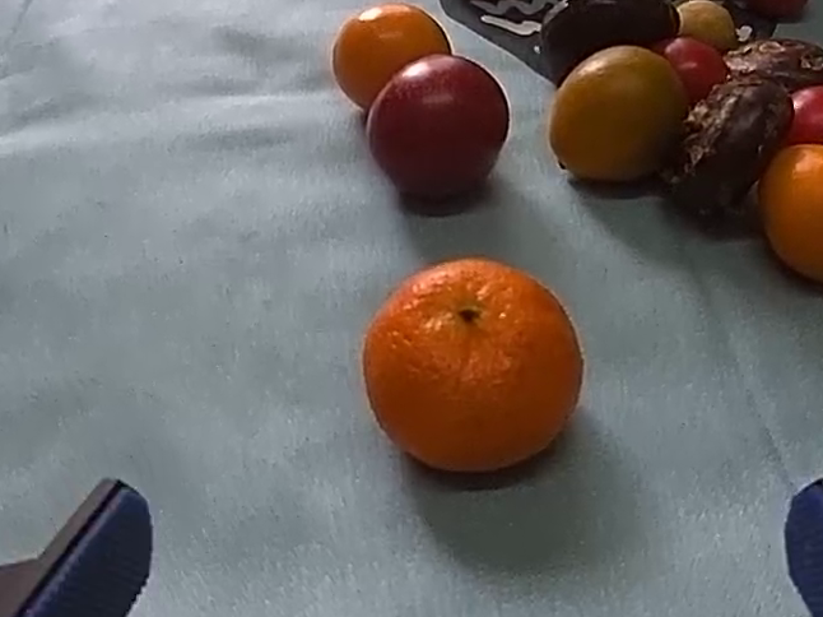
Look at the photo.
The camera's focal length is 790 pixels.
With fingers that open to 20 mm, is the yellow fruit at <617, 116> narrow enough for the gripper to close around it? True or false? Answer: false
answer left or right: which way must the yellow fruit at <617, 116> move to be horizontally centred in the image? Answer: left
